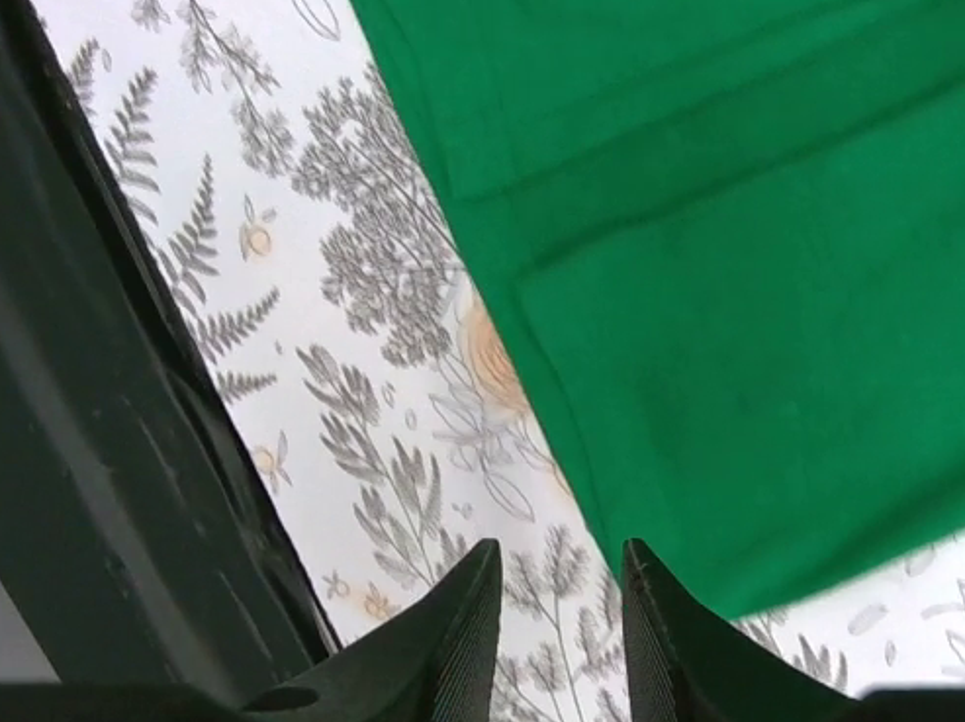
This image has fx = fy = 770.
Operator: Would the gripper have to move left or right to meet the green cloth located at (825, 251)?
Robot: right
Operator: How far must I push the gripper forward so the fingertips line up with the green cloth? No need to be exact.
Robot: 8 cm
